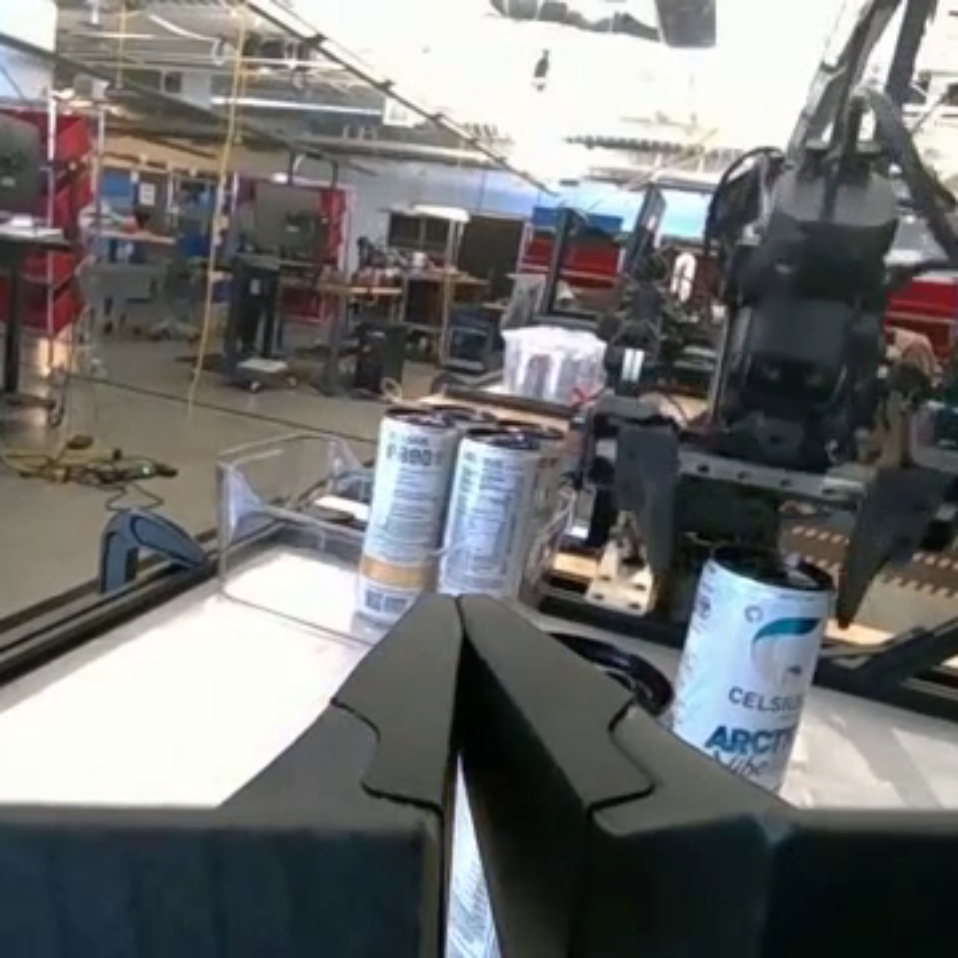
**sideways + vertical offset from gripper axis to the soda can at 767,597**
right: 15.1 cm; down: 11.4 cm

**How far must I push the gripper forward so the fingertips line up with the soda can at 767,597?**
about 23.2 cm

